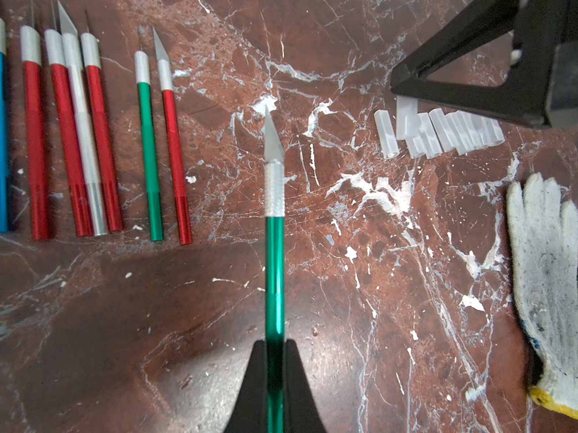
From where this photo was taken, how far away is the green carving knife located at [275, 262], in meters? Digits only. 0.092
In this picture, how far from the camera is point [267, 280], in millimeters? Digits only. 92
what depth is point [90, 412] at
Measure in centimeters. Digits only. 11.9
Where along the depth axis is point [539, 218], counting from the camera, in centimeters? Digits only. 28.0
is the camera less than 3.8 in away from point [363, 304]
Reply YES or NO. NO
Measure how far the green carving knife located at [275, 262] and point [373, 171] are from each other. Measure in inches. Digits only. 6.0
